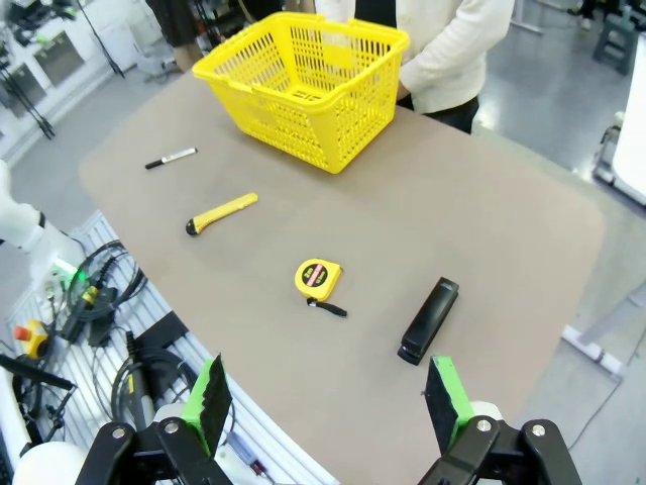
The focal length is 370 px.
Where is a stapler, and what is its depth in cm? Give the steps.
Pixel: (429, 319)
Edges: (405, 359), (450, 280)
Size in the image = sqrt((450 - 405)^2 + (359 - 280)^2) = 91 px
Physical size ≈ 11.9 cm
Distance = focal length * physical size / size in the image = 370 * 11.9 / 91 = 48.4 cm
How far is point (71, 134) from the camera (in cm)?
295.2
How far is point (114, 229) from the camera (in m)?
0.706
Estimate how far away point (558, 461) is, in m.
0.073
